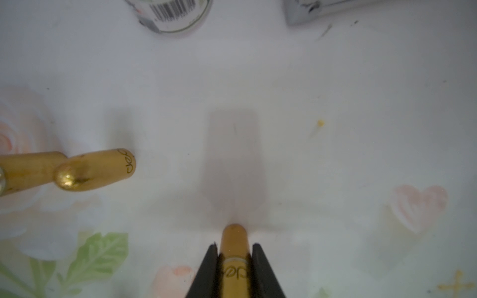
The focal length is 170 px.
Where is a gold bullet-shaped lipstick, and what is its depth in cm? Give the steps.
Location: (88, 171)
Edges: (90, 152), (98, 187)
Apparent size = √((98 − 90)² + (187 − 152)²) = 36 px
True size ≈ 1.7 cm
Distance = focal length × true size / apparent size = 170 × 1.7 / 36 = 8.0 cm
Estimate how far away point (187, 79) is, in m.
0.10
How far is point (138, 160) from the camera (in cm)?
11.0
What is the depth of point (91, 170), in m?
0.08
